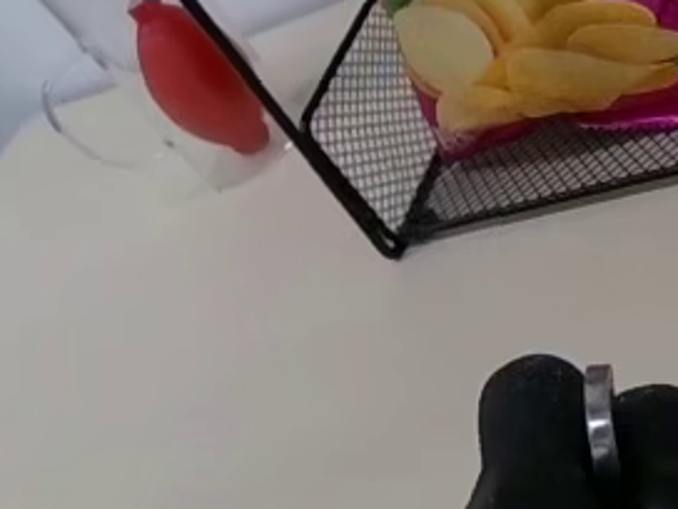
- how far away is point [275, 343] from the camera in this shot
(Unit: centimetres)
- 38.7 centimetres or so.
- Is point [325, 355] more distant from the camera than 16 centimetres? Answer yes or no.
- Yes.
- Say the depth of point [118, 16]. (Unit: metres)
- I'd estimate 0.481 metres.
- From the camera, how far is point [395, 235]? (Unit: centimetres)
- Roughly 37.5 centimetres.
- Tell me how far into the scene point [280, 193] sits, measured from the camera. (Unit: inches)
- Estimated at 18.7 inches.
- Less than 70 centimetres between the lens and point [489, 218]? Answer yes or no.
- Yes.
